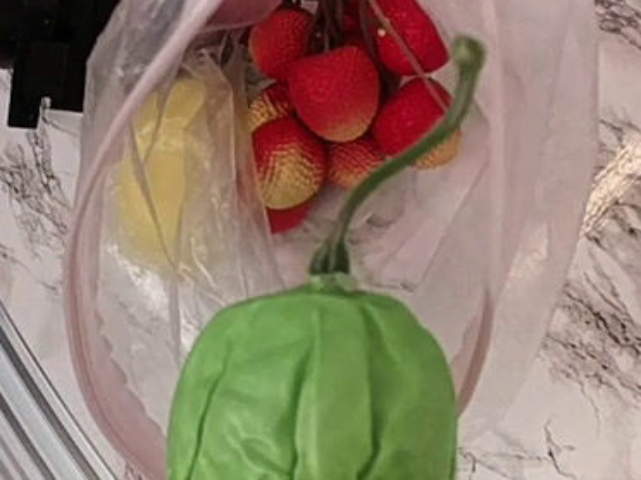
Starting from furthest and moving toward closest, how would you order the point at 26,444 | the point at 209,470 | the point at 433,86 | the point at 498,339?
the point at 26,444 → the point at 498,339 → the point at 433,86 → the point at 209,470

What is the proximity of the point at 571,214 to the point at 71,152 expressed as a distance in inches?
11.30

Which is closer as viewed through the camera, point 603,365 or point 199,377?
point 199,377

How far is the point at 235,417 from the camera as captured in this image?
0.232ft

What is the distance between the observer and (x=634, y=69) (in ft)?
0.897

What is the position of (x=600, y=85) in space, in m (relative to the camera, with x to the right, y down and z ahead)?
(0.145, -0.079, 0.276)

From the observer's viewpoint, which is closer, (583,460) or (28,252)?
(583,460)

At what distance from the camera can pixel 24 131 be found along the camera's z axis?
353 millimetres

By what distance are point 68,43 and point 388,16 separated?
0.134 meters

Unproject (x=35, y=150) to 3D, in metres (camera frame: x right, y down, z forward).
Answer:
(-0.183, -0.058, 0.349)

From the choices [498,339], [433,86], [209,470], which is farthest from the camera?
[498,339]

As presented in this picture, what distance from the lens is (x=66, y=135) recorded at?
1.130 ft

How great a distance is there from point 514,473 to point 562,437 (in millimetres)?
29

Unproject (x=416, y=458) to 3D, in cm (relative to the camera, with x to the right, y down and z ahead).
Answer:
(1.2, 2.7, 7.0)

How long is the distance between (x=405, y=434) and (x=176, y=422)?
31 mm

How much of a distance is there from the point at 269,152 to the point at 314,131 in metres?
0.020

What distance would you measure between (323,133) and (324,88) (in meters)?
0.019

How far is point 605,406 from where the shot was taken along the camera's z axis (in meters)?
0.259

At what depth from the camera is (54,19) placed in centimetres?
19.7

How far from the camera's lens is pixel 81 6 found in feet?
0.676

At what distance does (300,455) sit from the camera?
6.7 cm

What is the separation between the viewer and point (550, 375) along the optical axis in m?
0.268

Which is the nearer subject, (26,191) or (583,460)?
(583,460)
